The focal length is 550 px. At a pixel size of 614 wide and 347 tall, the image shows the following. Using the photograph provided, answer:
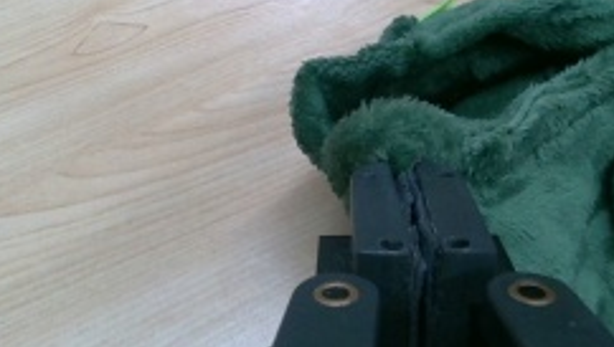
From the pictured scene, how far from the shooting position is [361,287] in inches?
2.92

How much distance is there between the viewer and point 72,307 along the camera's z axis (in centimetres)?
17.9

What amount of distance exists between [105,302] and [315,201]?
0.252 ft

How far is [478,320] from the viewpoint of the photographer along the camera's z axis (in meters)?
0.078

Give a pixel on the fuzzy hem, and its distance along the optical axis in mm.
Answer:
(384, 132), 113 mm

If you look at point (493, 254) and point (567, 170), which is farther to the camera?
point (567, 170)

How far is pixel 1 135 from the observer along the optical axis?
210 mm

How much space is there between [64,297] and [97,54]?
10.1cm

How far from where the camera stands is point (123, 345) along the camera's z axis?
0.173 m

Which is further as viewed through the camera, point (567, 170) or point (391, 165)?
point (567, 170)

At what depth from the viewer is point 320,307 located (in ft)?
0.231

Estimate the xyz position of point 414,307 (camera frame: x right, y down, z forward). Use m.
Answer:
(0.016, 0.020, 0.082)

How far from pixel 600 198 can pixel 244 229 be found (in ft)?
0.373

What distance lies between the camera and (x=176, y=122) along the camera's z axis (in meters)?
0.215

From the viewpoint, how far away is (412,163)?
0.112 metres

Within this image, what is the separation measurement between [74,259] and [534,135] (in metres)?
0.148

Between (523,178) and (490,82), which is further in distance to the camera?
(490,82)

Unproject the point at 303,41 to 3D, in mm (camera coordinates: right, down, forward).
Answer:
(-1, -57, 237)
